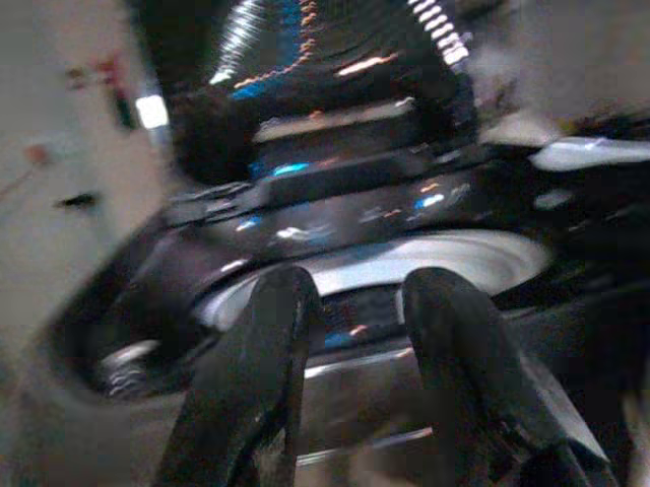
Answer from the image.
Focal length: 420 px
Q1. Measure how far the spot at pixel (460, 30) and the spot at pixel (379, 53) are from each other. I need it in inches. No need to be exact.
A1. 5 inches

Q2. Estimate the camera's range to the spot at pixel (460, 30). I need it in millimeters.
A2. 638 millimeters

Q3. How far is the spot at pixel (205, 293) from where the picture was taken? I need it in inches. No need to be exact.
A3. 22 inches

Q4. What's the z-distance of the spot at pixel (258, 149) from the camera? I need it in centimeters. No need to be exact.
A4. 65 centimeters

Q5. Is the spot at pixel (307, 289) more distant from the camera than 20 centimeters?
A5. no

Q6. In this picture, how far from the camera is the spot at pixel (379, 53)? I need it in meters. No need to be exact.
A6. 0.63 meters

